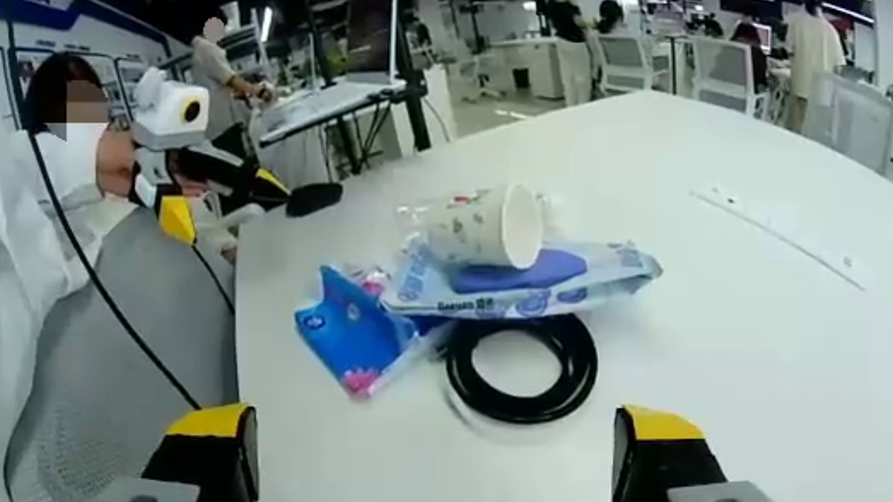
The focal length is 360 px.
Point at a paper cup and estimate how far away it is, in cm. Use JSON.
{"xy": [494, 227], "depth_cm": 26.7}
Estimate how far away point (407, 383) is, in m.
0.258
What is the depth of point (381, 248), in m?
0.426
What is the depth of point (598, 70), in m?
2.948
